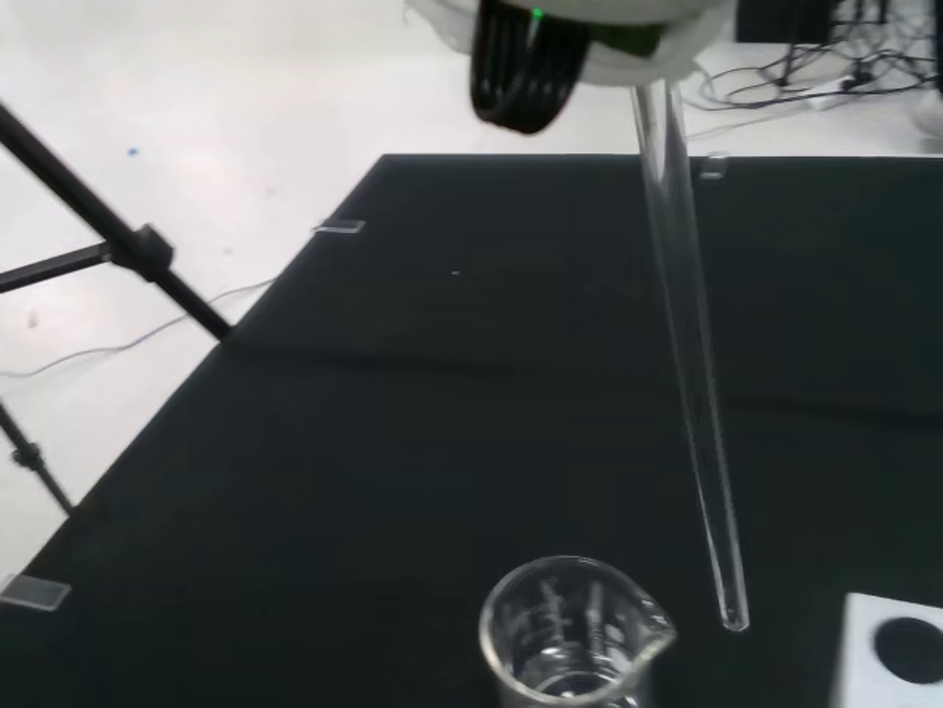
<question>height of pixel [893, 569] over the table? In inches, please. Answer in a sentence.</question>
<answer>Its height is 0.0in.</answer>
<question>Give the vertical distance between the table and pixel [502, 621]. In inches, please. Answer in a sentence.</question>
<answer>Its height is 3.3in.</answer>
